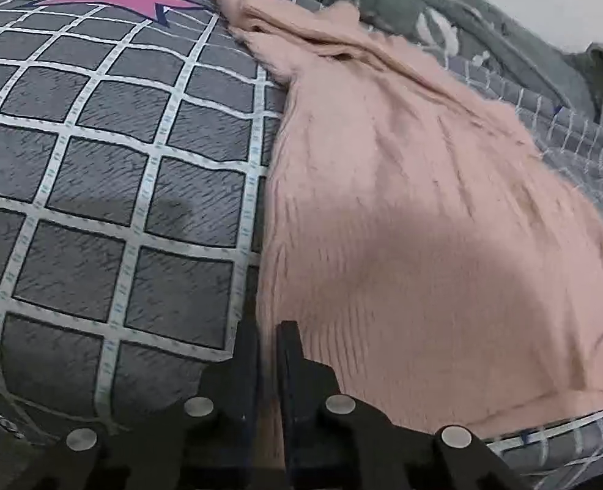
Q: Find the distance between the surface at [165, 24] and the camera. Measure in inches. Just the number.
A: 8.8
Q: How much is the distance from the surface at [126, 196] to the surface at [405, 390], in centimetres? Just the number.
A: 13.0
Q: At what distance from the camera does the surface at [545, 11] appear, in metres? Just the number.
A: 0.752
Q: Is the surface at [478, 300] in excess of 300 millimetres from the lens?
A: no
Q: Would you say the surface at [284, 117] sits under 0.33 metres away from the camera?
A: yes
